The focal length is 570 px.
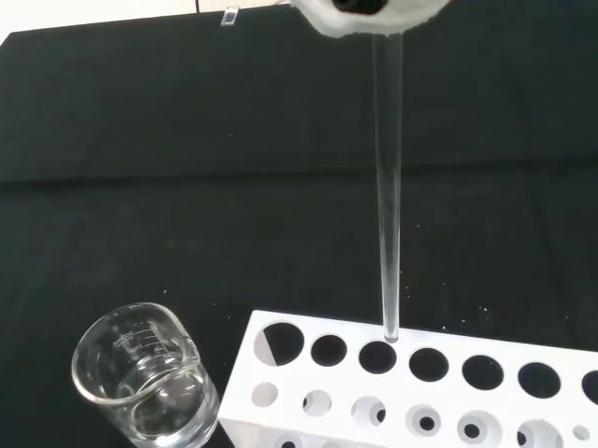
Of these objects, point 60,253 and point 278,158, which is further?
point 278,158

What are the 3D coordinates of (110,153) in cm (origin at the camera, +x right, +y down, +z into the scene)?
(-21.1, -7.9, 63.3)

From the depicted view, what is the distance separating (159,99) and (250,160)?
174mm

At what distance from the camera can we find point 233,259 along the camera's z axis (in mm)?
508

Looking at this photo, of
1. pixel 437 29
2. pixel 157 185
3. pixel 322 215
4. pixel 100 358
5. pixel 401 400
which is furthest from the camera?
pixel 437 29

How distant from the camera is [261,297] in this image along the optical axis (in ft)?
1.56

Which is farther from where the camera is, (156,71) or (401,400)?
(156,71)

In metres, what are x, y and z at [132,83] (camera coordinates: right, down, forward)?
(-0.213, -0.178, 0.721)

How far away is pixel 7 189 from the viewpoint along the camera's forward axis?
619 mm

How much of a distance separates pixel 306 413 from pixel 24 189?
1.452 feet

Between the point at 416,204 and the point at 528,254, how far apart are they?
104mm

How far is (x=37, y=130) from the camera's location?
0.68m

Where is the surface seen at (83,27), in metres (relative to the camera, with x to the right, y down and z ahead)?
(-0.317, -0.288, 0.839)

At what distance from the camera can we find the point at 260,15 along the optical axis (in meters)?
0.79

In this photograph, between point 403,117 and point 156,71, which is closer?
point 403,117

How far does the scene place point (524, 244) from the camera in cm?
47.3

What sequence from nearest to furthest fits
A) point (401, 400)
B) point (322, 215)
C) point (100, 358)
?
point (401, 400)
point (100, 358)
point (322, 215)

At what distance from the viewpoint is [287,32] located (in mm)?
747

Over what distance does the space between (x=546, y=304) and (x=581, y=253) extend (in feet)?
0.20

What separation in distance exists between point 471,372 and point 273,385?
158mm

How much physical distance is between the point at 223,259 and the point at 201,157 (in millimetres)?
146

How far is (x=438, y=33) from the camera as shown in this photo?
695mm

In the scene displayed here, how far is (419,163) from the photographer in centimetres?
55.3
